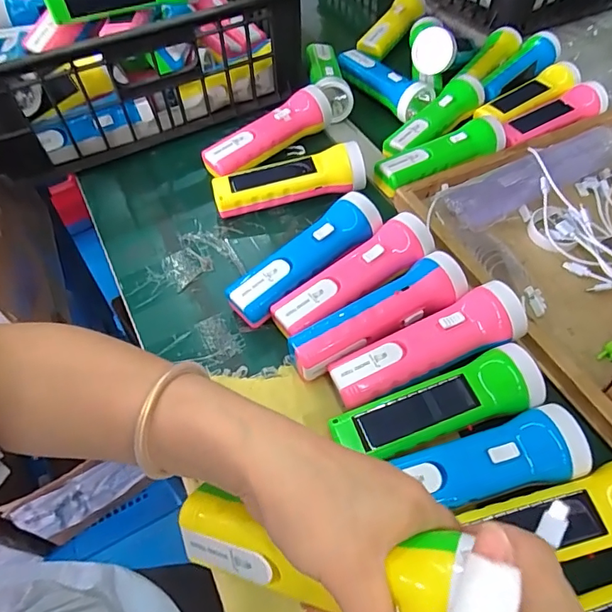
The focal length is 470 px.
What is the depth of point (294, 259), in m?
0.427
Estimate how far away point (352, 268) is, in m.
0.418
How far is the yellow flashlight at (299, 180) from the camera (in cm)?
51.4
